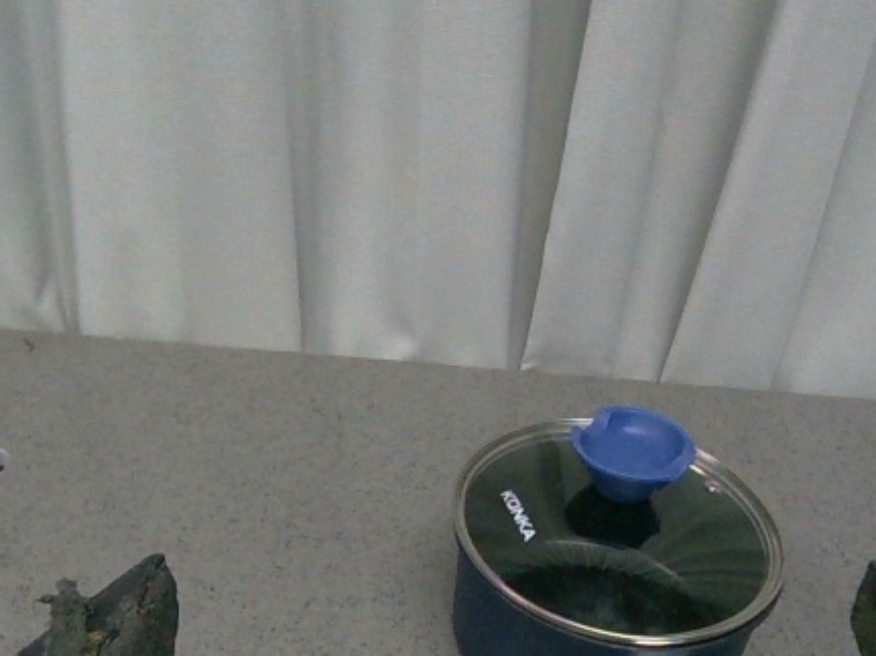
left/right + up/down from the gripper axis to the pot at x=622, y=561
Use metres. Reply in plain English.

Aligning the claw with the pot at x=622, y=561 in the gripper's own frame takes 0.080 m to the right and 0.179 m down.

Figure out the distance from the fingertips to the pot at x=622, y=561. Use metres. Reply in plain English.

Measured from the fingertips, the pot is 0.300 m away.

